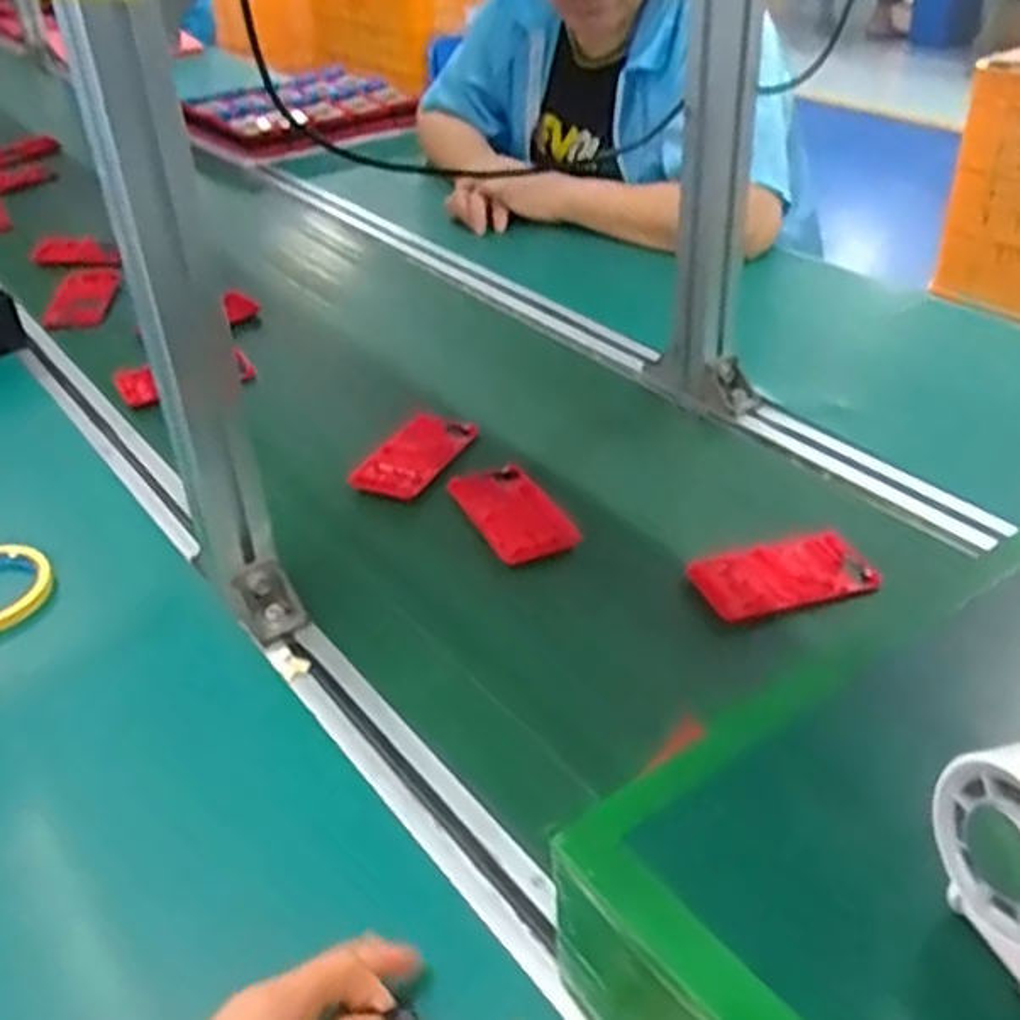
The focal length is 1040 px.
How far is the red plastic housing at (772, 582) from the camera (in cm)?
71.5
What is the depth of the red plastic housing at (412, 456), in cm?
85.1
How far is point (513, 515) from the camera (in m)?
0.777
